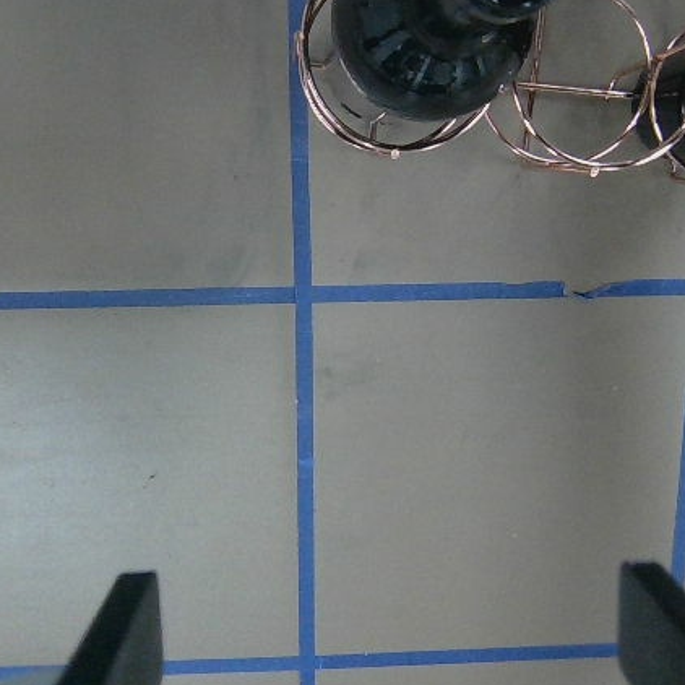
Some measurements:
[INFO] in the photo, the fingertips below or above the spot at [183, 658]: above
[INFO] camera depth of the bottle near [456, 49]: 23.8 cm
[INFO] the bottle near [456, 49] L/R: right
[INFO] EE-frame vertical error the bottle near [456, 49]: up: 13.2 cm
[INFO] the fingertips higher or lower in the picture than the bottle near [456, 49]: lower
